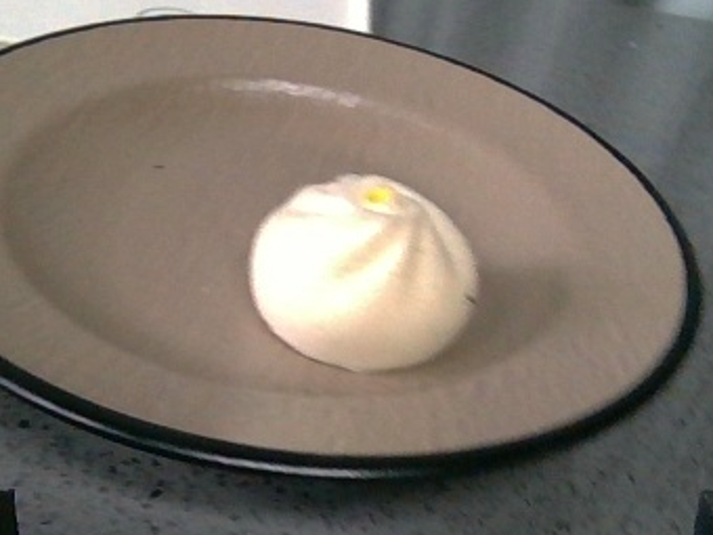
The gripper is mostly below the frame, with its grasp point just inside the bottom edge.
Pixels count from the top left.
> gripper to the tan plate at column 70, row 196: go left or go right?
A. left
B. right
A
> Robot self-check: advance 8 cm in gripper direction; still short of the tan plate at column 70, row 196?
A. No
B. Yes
B
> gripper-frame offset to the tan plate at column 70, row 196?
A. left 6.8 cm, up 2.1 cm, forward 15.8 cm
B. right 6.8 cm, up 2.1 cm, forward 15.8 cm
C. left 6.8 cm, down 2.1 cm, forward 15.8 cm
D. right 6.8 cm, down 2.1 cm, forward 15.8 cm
C
